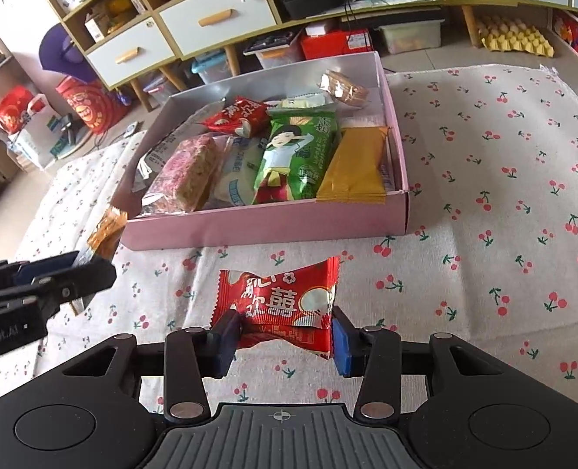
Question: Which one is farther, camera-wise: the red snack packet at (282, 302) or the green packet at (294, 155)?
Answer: green packet

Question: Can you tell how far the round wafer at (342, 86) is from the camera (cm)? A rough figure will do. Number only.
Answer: 27

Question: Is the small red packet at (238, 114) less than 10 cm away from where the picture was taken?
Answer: Nope.

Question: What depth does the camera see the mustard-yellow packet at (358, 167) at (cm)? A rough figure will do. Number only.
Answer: 20

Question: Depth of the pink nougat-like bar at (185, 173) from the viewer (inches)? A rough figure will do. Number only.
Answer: 9

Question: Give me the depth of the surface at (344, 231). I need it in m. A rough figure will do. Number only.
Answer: 0.22

